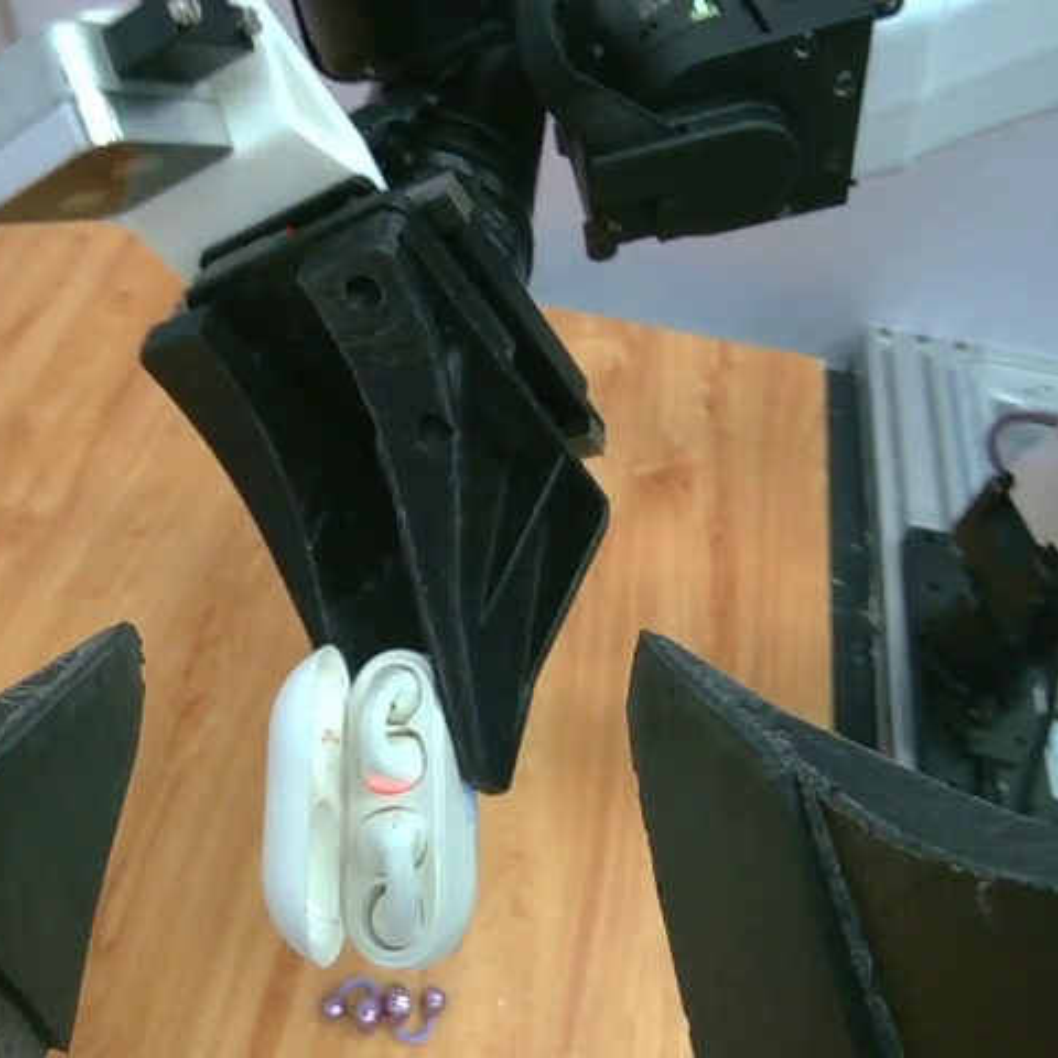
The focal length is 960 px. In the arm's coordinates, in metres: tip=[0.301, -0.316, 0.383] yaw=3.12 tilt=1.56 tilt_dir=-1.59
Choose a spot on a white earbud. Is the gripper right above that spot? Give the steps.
White earbud: at (391, 836)
Going straight down, the gripper lands at: (383, 806)
Gap right in the image: about 0.001 m
Gap up in the image: about -0.006 m
Image right, in the arm's axes = (cos(yaw), sin(yaw)) = (cos(3.12), sin(3.12)) = (-1.000, 0.022)
Image up, in the arm's axes = (-sin(yaw), cos(yaw)) = (-0.022, -1.000)
Move = gap right * image right + gap up * image up = 0.001 * (-1.000, 0.022) + (-0.006) * (-0.022, -1.000) = (-0.001, 0.006) m
New position = tip + move = (0.301, -0.316) + (-0.001, 0.006) = (0.300, -0.310) m
Length of the move = sqrt((-0.001)^2 + 0.006^2) = 0.006 m
Lined up (within 0.02 m)? 0.006 < 0.02, so yes
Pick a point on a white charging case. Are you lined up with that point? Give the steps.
White charging case: at (318, 880)
Going straight down, the gripper lands at: (383, 806)
Gap right in the image: about -0.014 m
Gap up in the image: about -0.013 m
Image right, in the arm's axes = (cos(yaw), sin(yaw)) = (cos(3.12), sin(3.12)) = (-1.000, 0.022)
Image up, in the arm's axes = (-sin(yaw), cos(yaw)) = (-0.022, -1.000)
Move = gap right * image right + gap up * image up = -0.014 * (-1.000, 0.022) + (-0.013) * (-0.022, -1.000) = (0.014, 0.013) m
New position = tip + move = (0.301, -0.316) + (0.014, 0.013) = (0.315, -0.303) m
Length of the move = sqrt(0.014^2 + 0.013^2) = 0.019 m
Lined up (within 0.02 m)? 0.019 < 0.02, so yes
